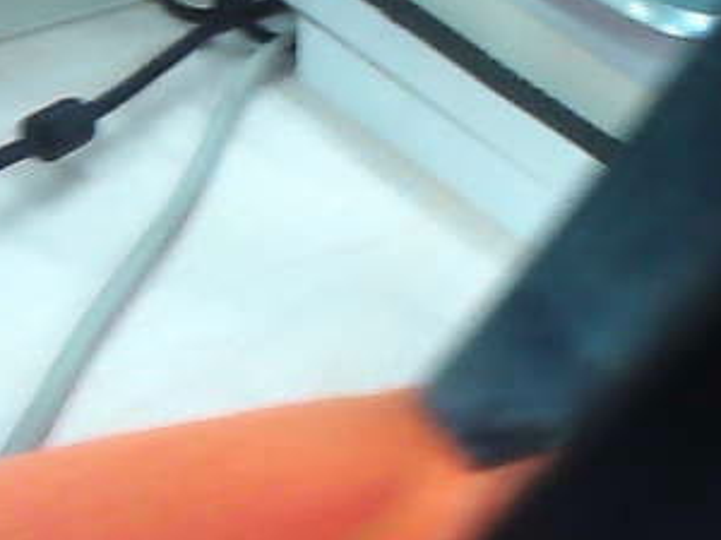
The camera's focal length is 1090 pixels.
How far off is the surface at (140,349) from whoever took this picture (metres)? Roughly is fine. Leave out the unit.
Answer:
0.33
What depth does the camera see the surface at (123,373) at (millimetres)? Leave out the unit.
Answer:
320
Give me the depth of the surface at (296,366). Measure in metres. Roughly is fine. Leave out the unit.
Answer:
0.33
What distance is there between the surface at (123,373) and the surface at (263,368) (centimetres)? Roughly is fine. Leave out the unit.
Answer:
4
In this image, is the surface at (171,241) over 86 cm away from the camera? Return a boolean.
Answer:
false
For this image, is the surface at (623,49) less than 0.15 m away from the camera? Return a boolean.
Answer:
false
